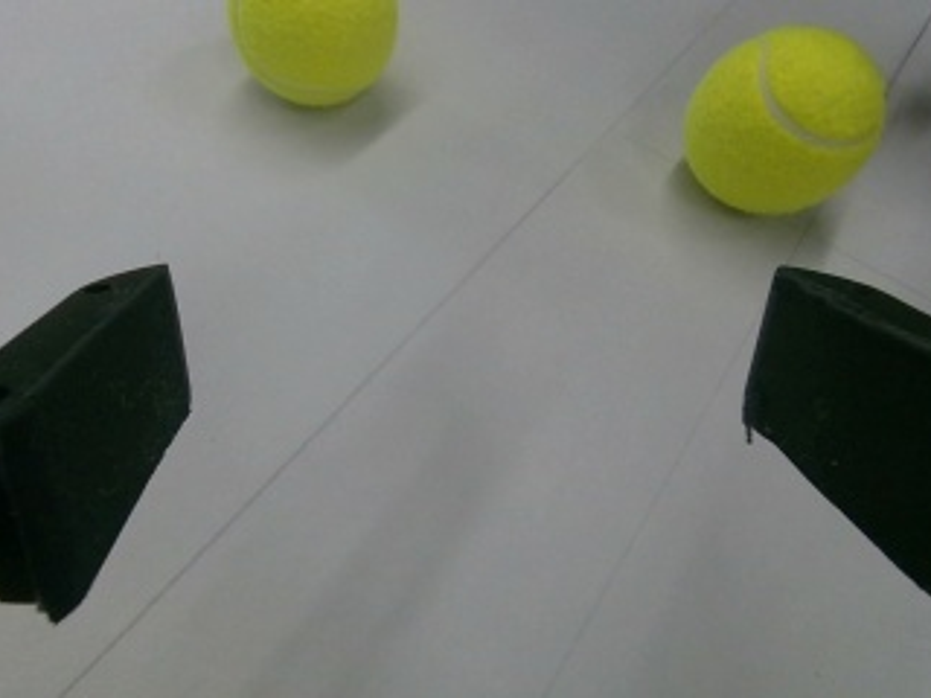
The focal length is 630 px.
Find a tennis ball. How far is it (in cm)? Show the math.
Position in the image: (784, 117)
Opposite edges: (722, 57), (847, 182)
Apparent size = √((847 - 722)² + (182 - 57)²) = 177 px
Real size ≈ 6.4 cm
Depth = focal length · real size / apparent size = 630 · 6.4 / 177 = 22.8 cm
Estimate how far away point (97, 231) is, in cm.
22.3
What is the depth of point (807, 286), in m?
0.070
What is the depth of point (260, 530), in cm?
17.3
